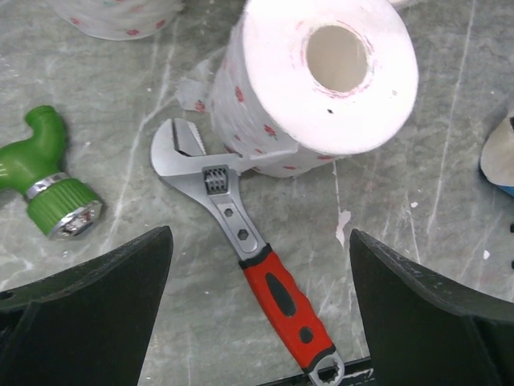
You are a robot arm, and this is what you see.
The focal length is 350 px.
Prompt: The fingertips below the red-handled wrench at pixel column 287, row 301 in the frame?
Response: No.

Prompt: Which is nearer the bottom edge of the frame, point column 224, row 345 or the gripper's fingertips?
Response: Point column 224, row 345.

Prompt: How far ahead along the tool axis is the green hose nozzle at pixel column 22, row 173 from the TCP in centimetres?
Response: Approx. 6.5 cm.

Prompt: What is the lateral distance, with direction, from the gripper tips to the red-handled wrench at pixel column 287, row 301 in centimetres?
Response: Right: 1.7 cm.

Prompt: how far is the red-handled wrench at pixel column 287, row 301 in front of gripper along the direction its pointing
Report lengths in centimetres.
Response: Approx. 2.9 cm.

